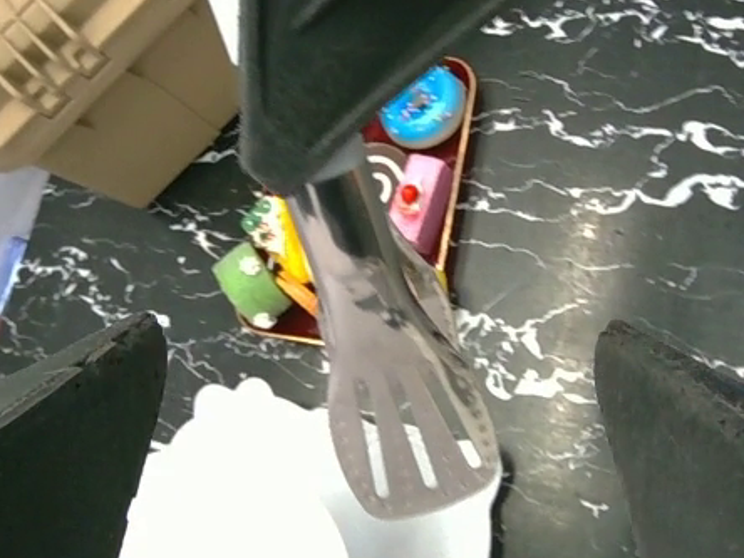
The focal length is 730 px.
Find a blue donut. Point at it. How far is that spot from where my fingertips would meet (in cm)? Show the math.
Where the fingertips would meet: at (377, 328), depth ≈ 14.9 cm
Blue donut: at (419, 118), depth ≈ 55.8 cm
Forward = object depth - fingertip depth = 55.8 - 14.9 = 40.9 cm
Right of the fingertips ≈ 2.6 cm
Down from the fingertips ≈ -11.3 cm
Total distance = sqrt(forward^2 + right^2 + down^2) = sqrt(40.9^2 + 2.6^2 + (-11.3)^2) = 42.5 cm
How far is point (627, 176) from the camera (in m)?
0.515
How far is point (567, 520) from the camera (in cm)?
46.3
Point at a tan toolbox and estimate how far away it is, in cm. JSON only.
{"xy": [59, 32], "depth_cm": 48.2}
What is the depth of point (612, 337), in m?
0.138
